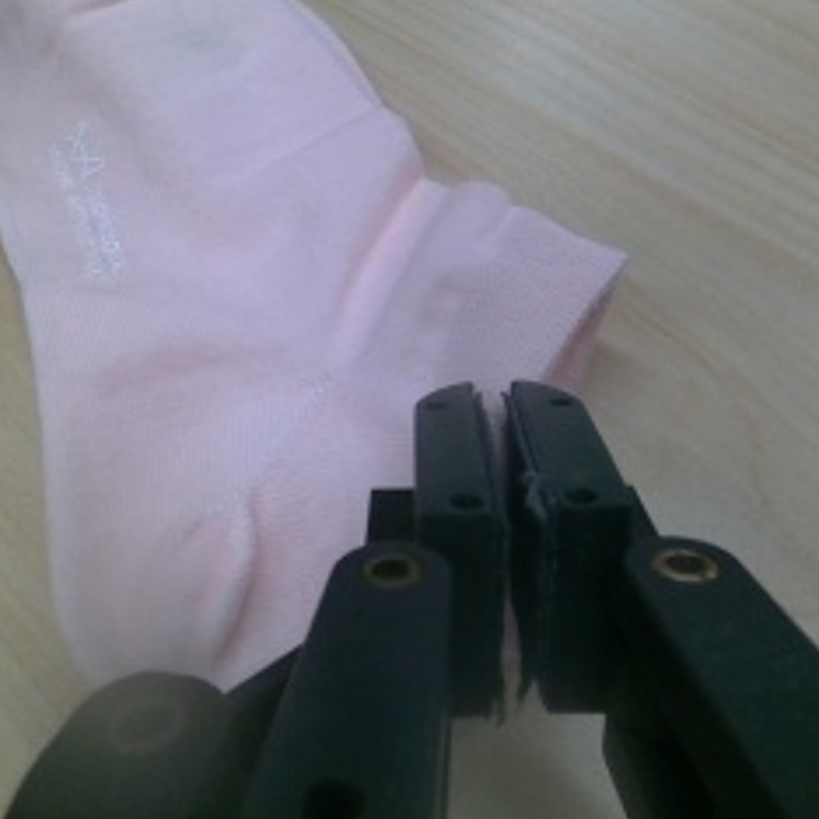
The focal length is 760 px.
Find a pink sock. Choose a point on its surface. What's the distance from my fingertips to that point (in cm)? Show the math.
Where the fingertips would meet: at (486, 446), depth ≈ 11.2 cm
Pink sock: at (271, 288), depth ≈ 12.6 cm
Forward = object depth - fingertip depth = 12.6 - 11.2 = 1.4 cm
Right of the fingertips ≈ -3.4 cm
Down from the fingertips ≈ -2.5 cm
Distance = √(forward² + right² + down²) = √(1.4² + (-3.4)² + (-2.5)²) = 4.4 cm
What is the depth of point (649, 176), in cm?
15.7
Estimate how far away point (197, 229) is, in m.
0.14
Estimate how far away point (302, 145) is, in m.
0.15
